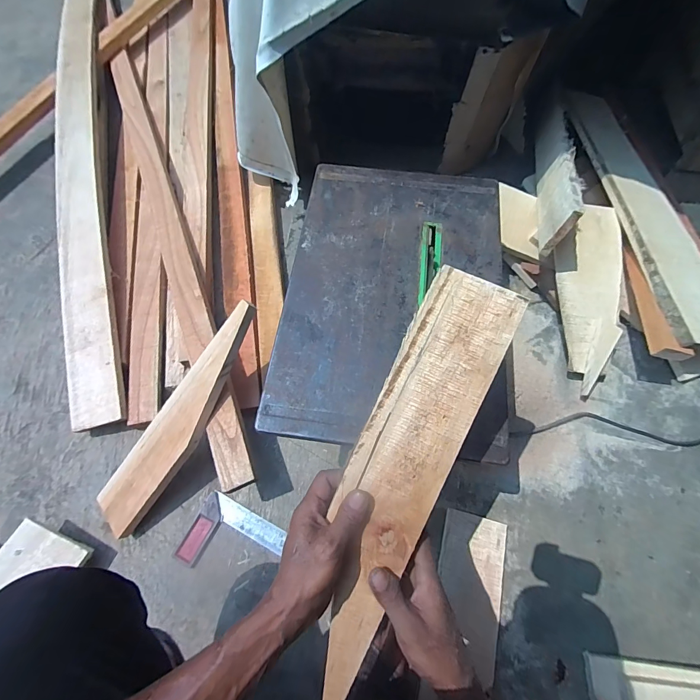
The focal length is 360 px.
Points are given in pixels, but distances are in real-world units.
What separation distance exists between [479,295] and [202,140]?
0.93m

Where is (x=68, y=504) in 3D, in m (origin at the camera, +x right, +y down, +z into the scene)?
(-0.497, 0.273, 0.645)

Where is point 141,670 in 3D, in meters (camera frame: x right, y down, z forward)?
(-0.195, 0.301, 0.342)

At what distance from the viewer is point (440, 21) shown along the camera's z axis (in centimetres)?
74.0

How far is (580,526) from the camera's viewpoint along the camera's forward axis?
2.100 ft

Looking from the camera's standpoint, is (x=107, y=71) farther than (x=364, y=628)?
Yes

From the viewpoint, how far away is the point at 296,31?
0.57 metres

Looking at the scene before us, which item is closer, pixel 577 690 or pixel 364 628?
pixel 364 628

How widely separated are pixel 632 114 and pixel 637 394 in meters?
0.86

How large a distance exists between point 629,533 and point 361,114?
3.376 ft

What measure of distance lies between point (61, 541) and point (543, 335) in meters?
0.97

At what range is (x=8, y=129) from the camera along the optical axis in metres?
0.93

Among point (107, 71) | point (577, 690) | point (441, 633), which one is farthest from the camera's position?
point (107, 71)

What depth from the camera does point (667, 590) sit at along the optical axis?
1.978 feet

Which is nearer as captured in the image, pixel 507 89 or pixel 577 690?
pixel 577 690

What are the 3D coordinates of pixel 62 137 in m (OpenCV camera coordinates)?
(-0.723, -0.535, 0.916)

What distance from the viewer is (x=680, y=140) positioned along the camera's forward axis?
846 mm

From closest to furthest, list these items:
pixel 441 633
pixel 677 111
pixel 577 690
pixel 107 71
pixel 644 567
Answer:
pixel 441 633, pixel 577 690, pixel 644 567, pixel 677 111, pixel 107 71

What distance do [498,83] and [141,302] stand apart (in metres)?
0.89

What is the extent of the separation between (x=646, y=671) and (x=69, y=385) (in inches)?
41.93

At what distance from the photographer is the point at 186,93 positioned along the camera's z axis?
110.3 cm

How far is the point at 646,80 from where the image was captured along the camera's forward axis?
3.338ft

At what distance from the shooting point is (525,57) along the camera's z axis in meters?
0.73
